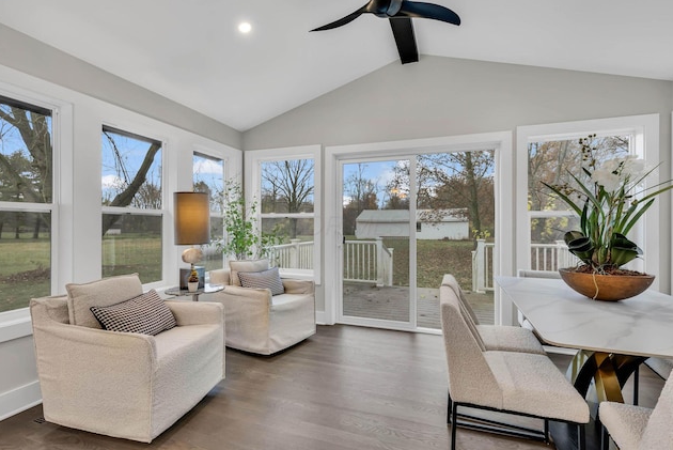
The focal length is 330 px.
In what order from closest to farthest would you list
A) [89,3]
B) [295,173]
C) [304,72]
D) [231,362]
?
[89,3], [231,362], [304,72], [295,173]

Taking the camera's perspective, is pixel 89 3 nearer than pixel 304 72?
Yes

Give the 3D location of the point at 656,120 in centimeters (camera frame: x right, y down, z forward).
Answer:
(281, -92, 292)

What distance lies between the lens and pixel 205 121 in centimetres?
382

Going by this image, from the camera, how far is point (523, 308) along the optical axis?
167cm

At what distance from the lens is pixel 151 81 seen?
9.84ft

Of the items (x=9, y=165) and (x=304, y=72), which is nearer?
(x=9, y=165)

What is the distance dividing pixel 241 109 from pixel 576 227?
12.4 ft

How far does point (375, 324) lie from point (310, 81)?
9.56 feet

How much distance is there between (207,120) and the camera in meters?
3.85

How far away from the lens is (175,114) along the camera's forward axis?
3.41 metres

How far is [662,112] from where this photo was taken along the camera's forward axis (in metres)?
2.92

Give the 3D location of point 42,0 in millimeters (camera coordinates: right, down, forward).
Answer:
(-1795, -1369, 2017)

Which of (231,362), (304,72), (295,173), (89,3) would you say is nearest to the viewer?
(89,3)

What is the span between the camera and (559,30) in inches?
102

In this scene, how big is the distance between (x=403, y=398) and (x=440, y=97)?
2966mm

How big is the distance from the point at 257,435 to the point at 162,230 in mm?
2324

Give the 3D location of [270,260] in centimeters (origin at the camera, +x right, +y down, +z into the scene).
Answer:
(-87, 47, 440)

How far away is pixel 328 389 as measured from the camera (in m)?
2.45

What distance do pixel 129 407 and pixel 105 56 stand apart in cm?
251

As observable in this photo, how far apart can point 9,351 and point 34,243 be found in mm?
732

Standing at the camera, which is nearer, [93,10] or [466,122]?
[93,10]

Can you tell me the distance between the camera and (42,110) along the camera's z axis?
2425 mm
